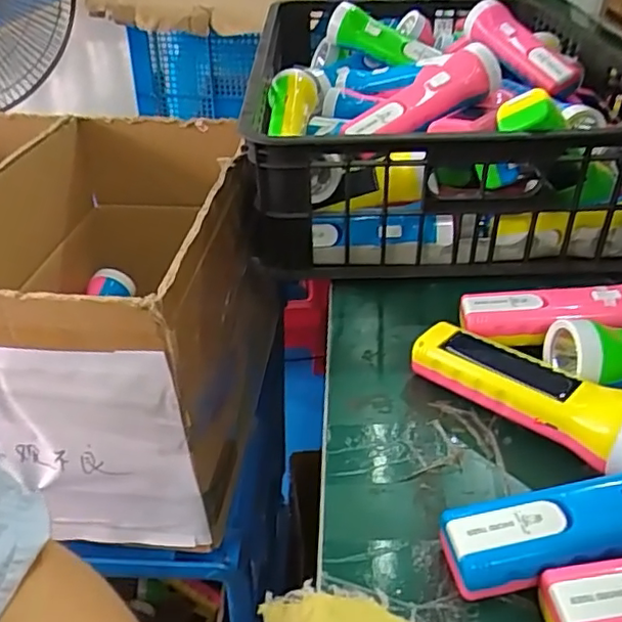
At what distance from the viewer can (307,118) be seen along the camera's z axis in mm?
664

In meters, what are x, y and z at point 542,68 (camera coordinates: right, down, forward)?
(0.255, -0.267, 0.677)

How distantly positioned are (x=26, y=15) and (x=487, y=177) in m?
0.892

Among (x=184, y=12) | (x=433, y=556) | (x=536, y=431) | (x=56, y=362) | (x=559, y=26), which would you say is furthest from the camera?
(x=184, y=12)

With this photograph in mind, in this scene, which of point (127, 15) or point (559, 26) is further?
point (127, 15)

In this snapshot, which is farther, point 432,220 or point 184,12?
point 184,12

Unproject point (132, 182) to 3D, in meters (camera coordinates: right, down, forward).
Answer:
(-0.210, -0.151, 0.732)

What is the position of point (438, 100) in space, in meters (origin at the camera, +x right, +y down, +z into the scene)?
(0.120, -0.198, 0.580)

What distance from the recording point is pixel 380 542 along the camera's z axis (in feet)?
1.144

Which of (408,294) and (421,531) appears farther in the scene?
(408,294)

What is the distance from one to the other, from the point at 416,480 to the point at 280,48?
828mm

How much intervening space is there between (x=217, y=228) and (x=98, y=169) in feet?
0.927

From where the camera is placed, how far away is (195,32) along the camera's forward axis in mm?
1340

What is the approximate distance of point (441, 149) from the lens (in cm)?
48.1

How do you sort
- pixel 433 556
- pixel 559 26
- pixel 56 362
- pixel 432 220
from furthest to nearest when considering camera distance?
1. pixel 559 26
2. pixel 432 220
3. pixel 56 362
4. pixel 433 556

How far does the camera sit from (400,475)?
386 mm

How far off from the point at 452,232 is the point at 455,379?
0.171 m

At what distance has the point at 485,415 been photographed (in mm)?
421

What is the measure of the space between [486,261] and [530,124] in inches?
5.03

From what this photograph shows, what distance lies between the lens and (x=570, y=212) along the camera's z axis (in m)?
0.519

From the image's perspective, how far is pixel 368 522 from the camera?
36.1 cm

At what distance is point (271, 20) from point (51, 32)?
45.4 centimetres

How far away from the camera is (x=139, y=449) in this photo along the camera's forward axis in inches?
18.34
